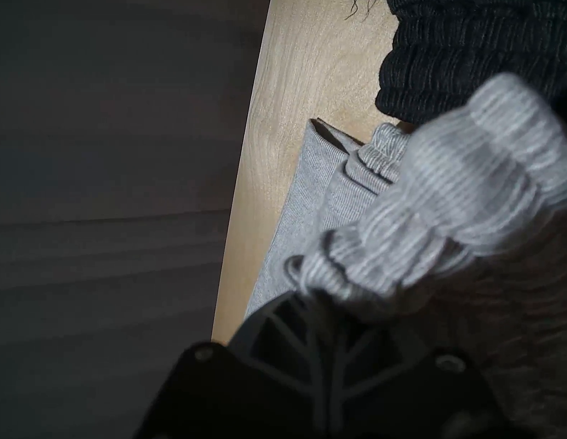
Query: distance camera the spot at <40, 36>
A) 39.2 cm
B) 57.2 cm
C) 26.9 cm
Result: B) 57.2 cm
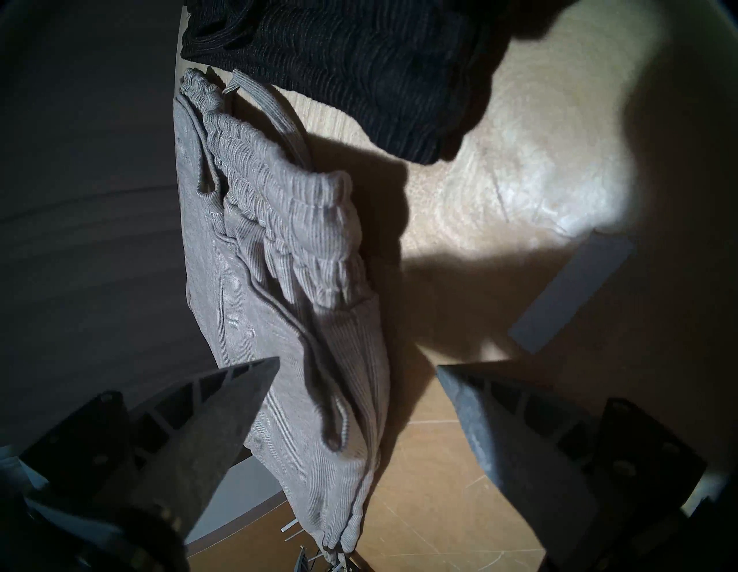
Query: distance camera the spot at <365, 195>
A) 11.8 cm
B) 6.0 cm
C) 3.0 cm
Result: A) 11.8 cm
